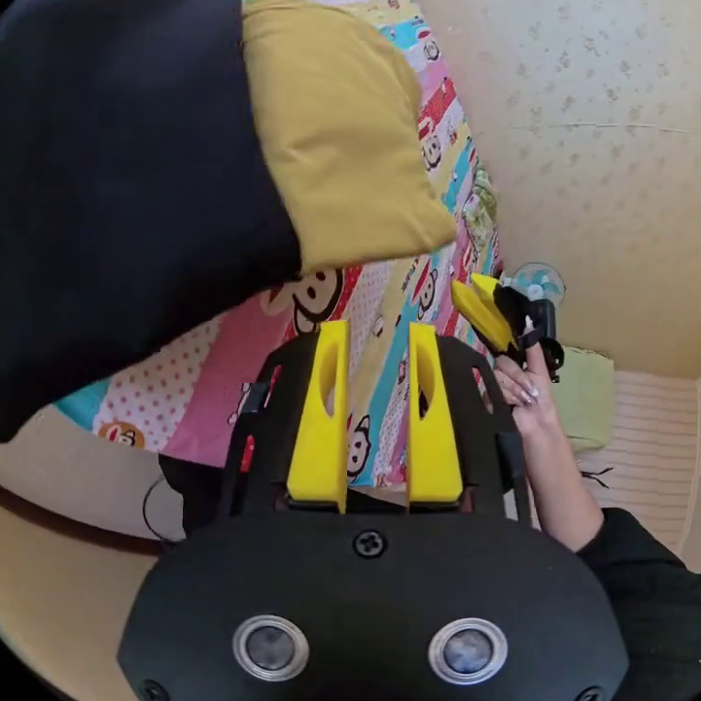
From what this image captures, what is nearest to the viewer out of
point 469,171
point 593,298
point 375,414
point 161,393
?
point 161,393

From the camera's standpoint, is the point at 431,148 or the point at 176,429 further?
the point at 431,148

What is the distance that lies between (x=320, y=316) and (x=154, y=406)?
0.295 meters

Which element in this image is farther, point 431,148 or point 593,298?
point 593,298

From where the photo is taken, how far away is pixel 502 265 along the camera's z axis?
68.19 inches

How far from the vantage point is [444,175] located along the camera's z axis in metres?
0.863

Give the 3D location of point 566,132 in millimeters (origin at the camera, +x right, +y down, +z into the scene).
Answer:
(1030, -1064, 786)

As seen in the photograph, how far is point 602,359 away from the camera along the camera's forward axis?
1908 mm

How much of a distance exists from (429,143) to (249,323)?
0.854 meters

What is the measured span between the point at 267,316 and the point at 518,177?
157.4cm

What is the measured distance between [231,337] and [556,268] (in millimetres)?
2054

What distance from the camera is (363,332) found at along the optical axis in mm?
619

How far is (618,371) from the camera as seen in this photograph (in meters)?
1.985

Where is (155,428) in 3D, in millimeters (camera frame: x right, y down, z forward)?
(-248, 100, 294)

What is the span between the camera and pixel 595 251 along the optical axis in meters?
1.238

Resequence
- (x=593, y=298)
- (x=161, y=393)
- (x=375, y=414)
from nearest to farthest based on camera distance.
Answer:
(x=161, y=393) < (x=375, y=414) < (x=593, y=298)

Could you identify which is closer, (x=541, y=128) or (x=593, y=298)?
(x=541, y=128)

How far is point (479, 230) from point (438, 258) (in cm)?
50.9

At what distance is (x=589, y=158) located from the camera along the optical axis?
2.694ft

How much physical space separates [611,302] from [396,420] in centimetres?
204.7

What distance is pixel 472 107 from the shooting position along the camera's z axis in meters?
0.928

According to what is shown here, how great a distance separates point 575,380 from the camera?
76.15 inches

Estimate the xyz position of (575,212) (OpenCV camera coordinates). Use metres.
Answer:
(1.303, -0.801, 1.122)
